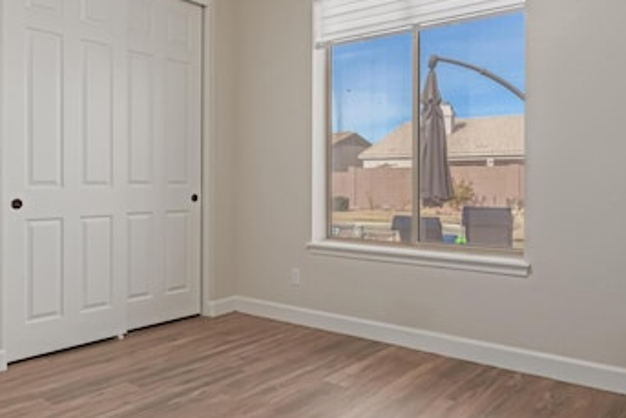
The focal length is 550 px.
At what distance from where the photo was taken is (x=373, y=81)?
389 cm

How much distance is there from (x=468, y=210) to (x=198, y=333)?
2004mm

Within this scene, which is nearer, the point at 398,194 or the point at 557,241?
the point at 557,241

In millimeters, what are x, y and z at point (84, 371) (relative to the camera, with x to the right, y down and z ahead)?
(-1249, 887, 3101)

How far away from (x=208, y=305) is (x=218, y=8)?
2316 millimetres

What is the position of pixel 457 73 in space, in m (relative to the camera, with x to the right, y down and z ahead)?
(0.93, -0.87, 3.46)

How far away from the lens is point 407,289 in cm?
350

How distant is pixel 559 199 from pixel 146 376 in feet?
7.85

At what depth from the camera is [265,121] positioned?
4.25 metres

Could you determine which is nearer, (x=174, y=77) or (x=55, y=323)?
(x=55, y=323)

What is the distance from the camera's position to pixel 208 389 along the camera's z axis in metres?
2.82

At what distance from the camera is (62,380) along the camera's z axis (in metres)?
2.96

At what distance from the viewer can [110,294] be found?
3700mm

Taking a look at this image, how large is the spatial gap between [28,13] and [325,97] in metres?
1.97

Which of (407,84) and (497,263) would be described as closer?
(497,263)

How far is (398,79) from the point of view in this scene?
12.3ft

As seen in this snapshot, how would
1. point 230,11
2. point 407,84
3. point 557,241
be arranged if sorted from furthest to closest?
point 230,11 → point 407,84 → point 557,241

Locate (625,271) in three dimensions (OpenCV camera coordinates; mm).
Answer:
(1549, 304, 2693)

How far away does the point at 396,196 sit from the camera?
12.4 ft

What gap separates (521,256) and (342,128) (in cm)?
158

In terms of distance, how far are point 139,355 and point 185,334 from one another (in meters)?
0.46

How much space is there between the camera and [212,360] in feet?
10.7

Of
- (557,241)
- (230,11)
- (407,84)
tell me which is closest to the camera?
(557,241)
